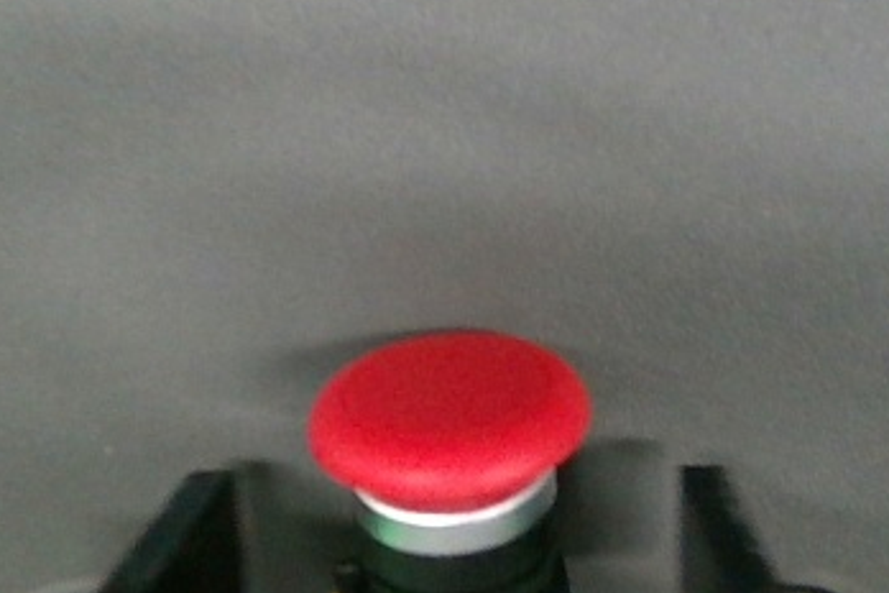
Determine whether the red-capped button at pixel 450,420 is wider than 80 millimeters.
(A) No
(B) Yes
A
Need depth of the red-capped button at pixel 450,420 from the camera.
(A) 132 millimeters
(B) 64 millimeters
(C) 271 millimeters
(D) 558 millimeters
A
